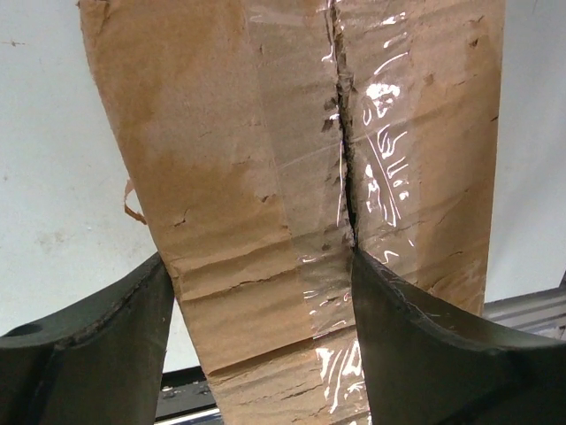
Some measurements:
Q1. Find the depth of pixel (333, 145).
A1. approximately 12.6 cm

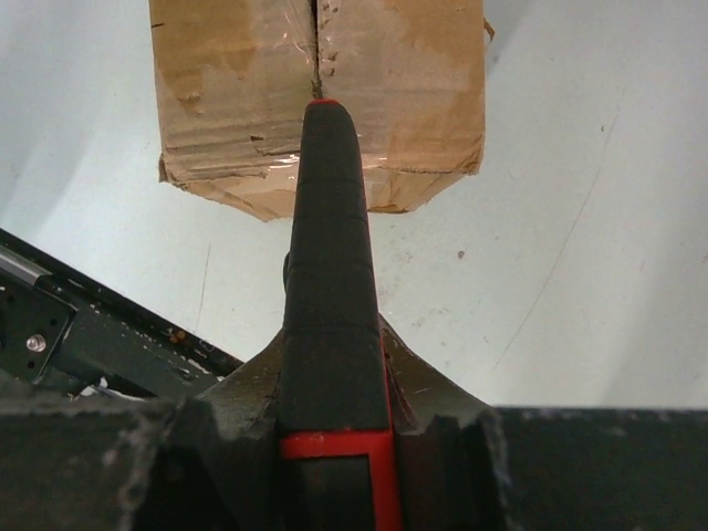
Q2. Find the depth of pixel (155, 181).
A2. approximately 39.0 cm

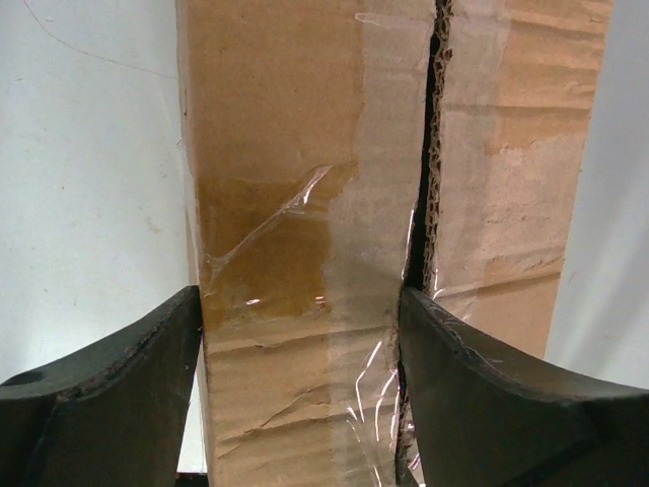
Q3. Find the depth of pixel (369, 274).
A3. approximately 13.5 cm

